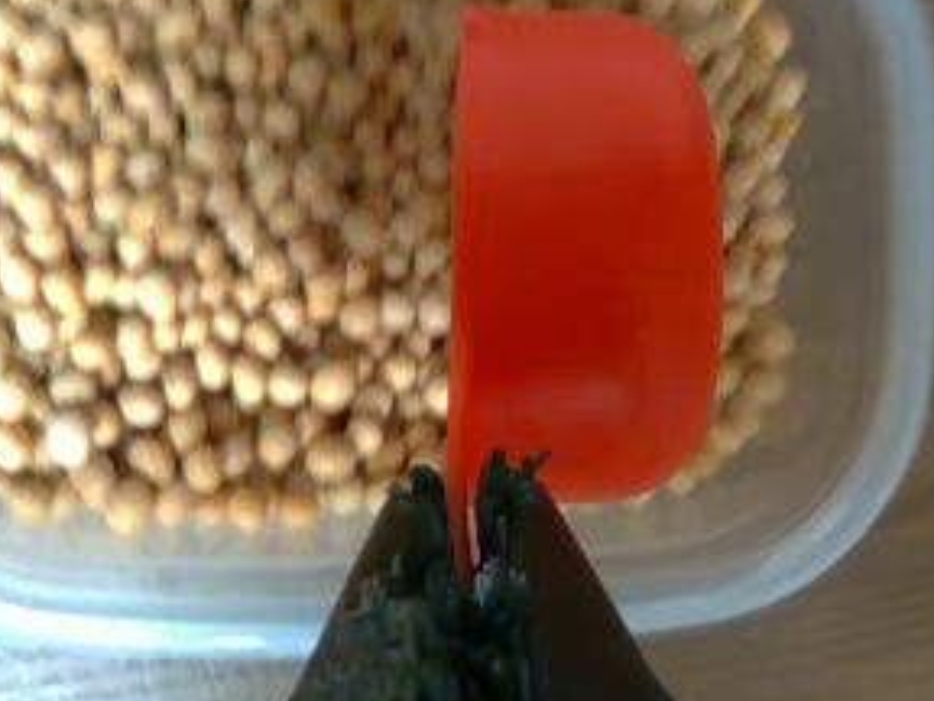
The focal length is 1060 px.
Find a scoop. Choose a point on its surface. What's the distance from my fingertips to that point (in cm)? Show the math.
Where the fingertips would meet: pixel (434, 585), depth ≈ 9.5 cm
Scoop: pixel (588, 176), depth ≈ 11.2 cm
Forward = object depth - fingertip depth = 11.2 - 9.5 = 1.7 cm
Right of the fingertips ≈ 1.6 cm
Down from the fingertips ≈ -3.7 cm
Distance = √(forward² + right² + down²) = √(1.7² + 1.6² + (-3.7)²) = 4.4 cm
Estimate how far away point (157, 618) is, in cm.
14.1
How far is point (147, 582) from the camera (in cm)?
14.1
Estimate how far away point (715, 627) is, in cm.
23.1
